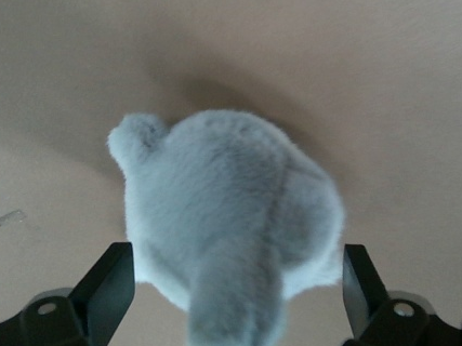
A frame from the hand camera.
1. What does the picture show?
A fuzzy grey plush toy lies on a plain beige surface between two black gripper fingers.
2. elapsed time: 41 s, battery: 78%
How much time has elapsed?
41 seconds have elapsed.
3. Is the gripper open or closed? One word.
Open
4. In a straight line, how far is the grey plush toy located at (229,220) from the fingertips (centimeters)? Tell me briefly.
Estimated at 4.0 centimetres.
